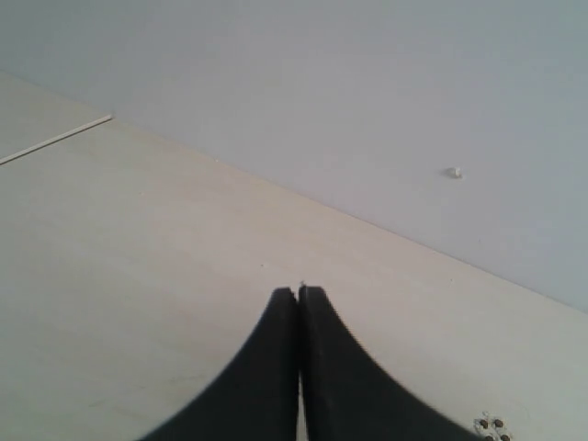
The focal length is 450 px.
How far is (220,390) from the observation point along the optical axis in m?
0.071

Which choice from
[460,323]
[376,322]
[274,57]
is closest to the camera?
[376,322]

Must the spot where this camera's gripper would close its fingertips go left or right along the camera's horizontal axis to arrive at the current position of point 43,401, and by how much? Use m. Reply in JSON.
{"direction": "left", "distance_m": 0.160}

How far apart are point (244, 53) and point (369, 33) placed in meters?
0.168

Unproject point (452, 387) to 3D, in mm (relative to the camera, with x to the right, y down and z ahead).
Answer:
(155, 181, 442)

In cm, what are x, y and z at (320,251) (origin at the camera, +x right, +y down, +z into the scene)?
(3.6, 6.5, 57.7)

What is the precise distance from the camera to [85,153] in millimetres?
584

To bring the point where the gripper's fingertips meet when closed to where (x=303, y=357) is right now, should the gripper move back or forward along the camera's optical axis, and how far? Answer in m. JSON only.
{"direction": "back", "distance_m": 0.024}

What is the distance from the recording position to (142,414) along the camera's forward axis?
1.007ft

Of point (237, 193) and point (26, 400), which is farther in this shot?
point (237, 193)

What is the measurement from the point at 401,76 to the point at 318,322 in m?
0.541

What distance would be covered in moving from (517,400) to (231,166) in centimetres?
47.7

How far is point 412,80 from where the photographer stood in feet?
1.914

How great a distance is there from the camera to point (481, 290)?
640mm

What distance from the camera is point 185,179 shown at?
61.8cm

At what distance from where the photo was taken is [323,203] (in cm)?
70.0

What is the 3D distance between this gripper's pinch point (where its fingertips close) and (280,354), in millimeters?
37

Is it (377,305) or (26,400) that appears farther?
(377,305)

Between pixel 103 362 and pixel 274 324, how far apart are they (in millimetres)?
287

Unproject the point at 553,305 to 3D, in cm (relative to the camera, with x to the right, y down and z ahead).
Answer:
(38.9, 15.7, 68.1)

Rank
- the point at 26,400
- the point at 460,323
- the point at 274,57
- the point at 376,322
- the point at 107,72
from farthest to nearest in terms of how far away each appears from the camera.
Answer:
the point at 107,72, the point at 274,57, the point at 460,323, the point at 376,322, the point at 26,400

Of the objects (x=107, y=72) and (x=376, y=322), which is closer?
(x=376, y=322)

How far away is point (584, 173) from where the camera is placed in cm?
59.5

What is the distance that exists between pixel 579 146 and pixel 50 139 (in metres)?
0.673

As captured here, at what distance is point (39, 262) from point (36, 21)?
17.08 inches

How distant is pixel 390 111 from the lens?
61.0 cm

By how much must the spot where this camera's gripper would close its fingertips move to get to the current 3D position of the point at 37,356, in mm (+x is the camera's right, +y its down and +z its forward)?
(-179, 77, 197)
